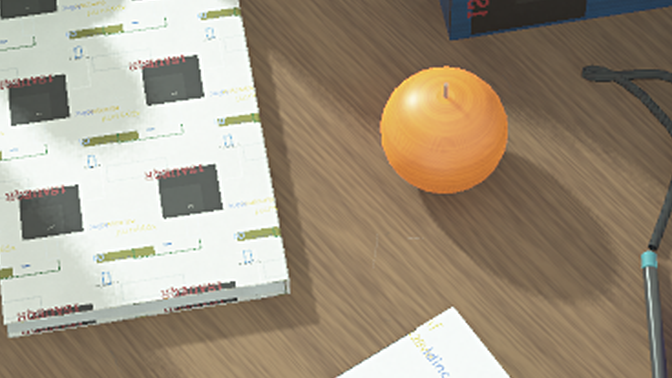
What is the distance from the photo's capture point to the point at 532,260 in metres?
1.044

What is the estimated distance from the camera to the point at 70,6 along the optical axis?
1120mm

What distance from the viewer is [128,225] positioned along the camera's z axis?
3.423 feet

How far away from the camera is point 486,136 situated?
102.7cm

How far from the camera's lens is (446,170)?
102.8 cm

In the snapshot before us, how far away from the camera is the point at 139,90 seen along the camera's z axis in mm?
1089

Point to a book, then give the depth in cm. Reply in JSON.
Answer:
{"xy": [125, 150], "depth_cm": 106.8}

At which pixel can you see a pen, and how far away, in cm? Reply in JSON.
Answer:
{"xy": [656, 331], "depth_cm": 101.2}

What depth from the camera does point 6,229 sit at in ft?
3.424
